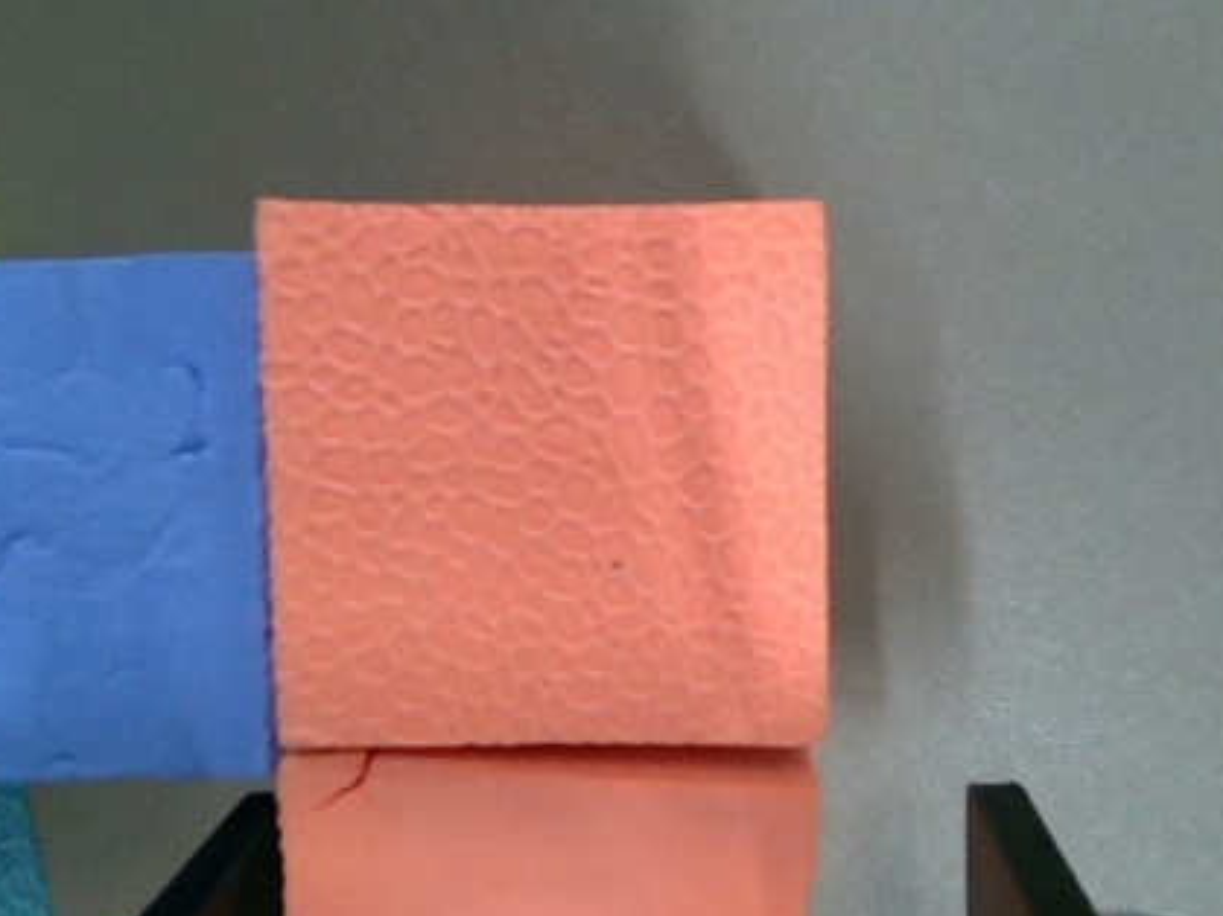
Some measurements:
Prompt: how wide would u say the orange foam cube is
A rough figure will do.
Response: 59 mm

